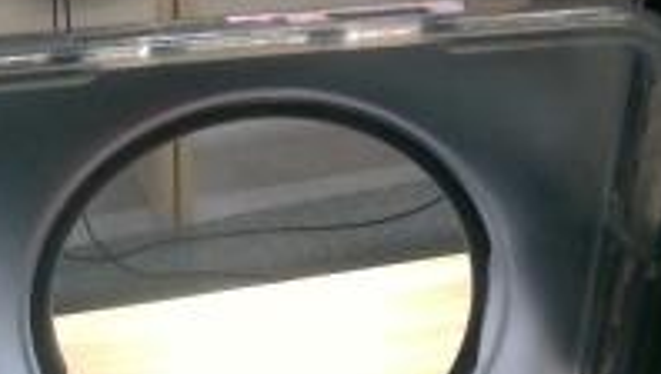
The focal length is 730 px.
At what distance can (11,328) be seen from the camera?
0.071 meters

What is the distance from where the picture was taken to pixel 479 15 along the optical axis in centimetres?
7.3

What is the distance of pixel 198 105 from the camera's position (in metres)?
0.069

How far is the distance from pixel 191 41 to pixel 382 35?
0.059 ft

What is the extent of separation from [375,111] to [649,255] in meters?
0.033

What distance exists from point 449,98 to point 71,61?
3.7cm

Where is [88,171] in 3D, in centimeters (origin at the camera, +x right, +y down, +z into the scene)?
(-2.4, -0.1, 6.8)

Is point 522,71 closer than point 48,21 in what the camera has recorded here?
Yes

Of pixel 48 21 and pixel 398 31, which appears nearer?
pixel 398 31

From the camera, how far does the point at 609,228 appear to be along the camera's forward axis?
8.1 cm

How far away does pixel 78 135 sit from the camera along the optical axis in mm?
66

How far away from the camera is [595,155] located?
79mm

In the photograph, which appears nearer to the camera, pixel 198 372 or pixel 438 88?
pixel 438 88

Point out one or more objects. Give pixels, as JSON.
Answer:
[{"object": "clear phone case", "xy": [262, 338]}]

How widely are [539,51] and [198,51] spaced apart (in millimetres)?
32

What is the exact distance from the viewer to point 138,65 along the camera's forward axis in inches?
2.61

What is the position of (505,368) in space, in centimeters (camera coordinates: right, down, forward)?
(1.9, 2.0, 8.6)

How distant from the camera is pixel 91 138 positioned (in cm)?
6.7
